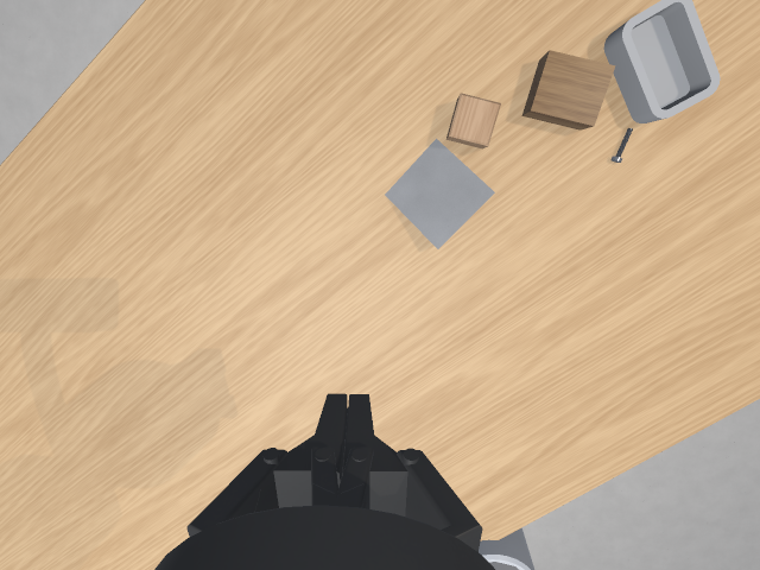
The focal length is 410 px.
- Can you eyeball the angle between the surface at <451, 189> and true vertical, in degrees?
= 67
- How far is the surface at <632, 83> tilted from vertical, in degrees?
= 0
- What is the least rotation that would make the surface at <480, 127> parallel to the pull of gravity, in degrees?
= 90
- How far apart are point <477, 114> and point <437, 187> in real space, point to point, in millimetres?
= 61
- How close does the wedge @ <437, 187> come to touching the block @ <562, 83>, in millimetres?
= 57
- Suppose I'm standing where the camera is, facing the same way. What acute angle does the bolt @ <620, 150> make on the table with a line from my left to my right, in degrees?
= 72
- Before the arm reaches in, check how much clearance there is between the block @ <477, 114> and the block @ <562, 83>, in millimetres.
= 22
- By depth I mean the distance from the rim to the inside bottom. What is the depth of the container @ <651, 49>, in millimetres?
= 23
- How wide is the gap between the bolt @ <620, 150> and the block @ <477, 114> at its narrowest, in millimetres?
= 99
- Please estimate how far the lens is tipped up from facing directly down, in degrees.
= 15
